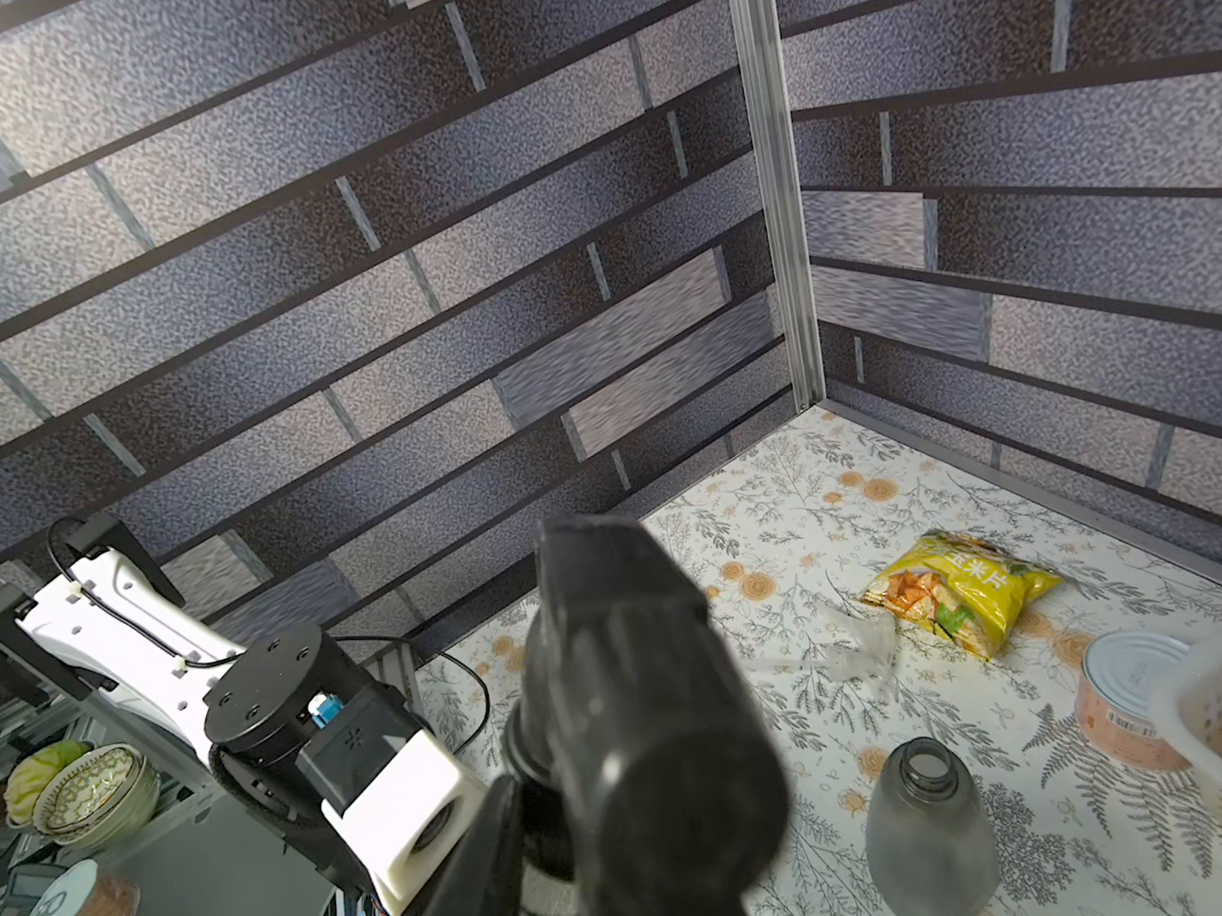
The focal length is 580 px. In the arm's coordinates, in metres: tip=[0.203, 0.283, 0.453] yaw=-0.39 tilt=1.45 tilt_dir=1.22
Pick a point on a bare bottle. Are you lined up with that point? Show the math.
Bare bottle: pixel (934, 864)
Spot straight below the gripper: (582, 806)
Gap right in the image ~ 0.113 m
Gap up in the image ~ 0.125 m (as if seen from straight overhead; perspective puts the point's pixel below the landing spot)
Image right, in the arm's axes = (cos(yaw), sin(yaw)) = (cos(-0.39), sin(-0.39)) = (0.925, -0.380)
Image up, in the arm's axes = (-sin(yaw), cos(yaw)) = (0.380, 0.925)
Move = gap right * image right + gap up * image up = 0.113 * (0.925, -0.380) + 0.125 * (0.380, 0.925) = (0.152, 0.073) m
Target = tip + move = (0.203, 0.283) + (0.152, 0.073) = (0.355, 0.356) m
Distance to move = sqrt(0.152**2 + 0.073**2) = 0.169 m
Lined up (within 0.02 m)? 0.169 >= 0.02, so no
